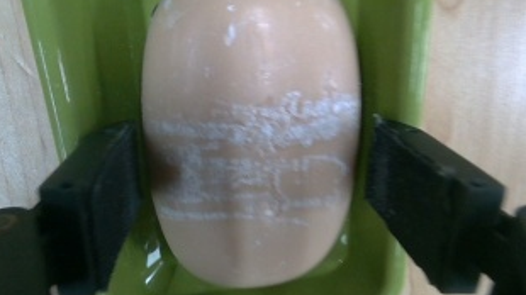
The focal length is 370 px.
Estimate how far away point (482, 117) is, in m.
0.136
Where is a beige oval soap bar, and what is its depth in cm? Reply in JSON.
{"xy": [253, 102], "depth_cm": 7.4}
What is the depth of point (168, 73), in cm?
7.4
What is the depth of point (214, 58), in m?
0.072
